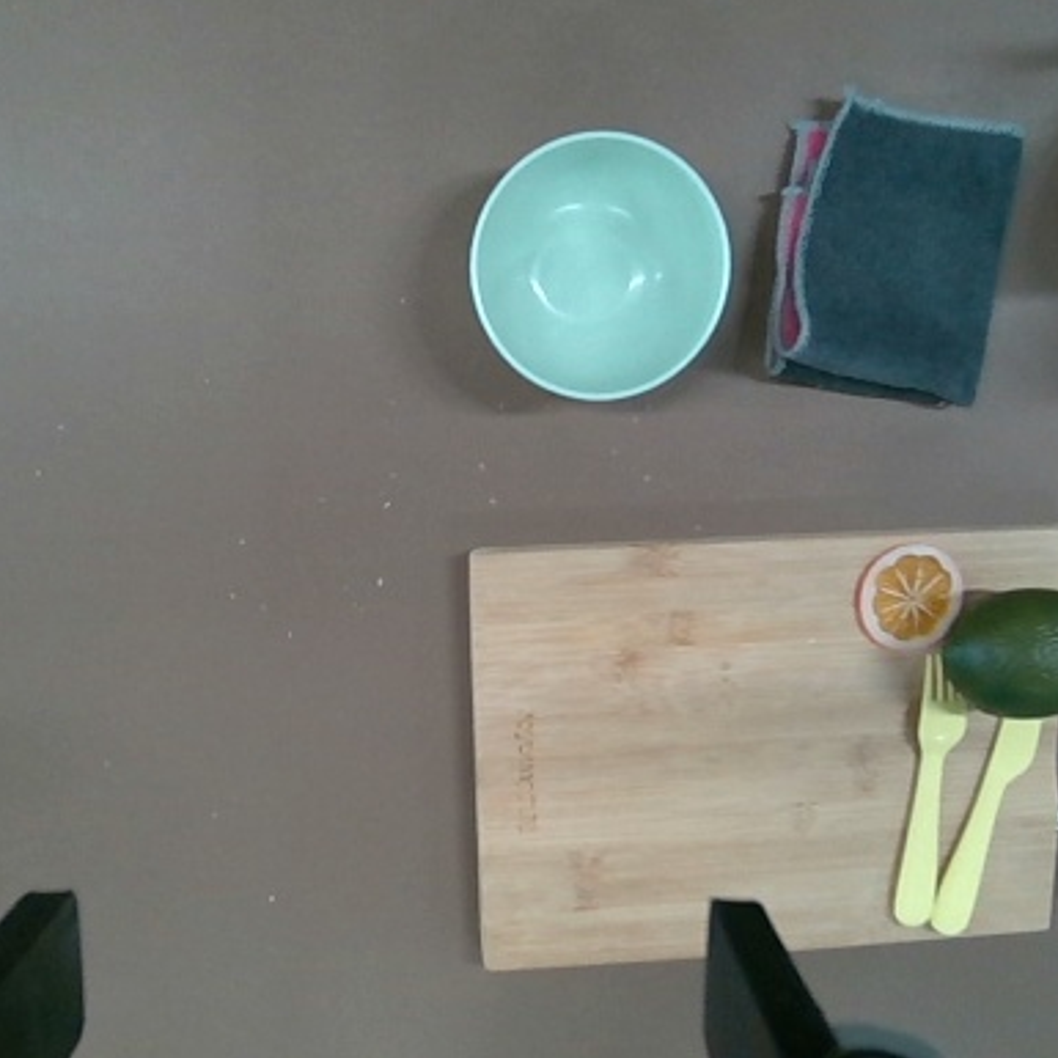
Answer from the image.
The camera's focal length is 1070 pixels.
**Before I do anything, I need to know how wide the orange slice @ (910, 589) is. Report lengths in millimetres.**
55 millimetres.

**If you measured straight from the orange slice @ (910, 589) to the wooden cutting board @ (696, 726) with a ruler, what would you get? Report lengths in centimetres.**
13.4 centimetres.

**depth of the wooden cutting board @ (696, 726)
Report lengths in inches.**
22.4 inches.

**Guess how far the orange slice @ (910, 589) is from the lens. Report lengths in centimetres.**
55.8 centimetres.

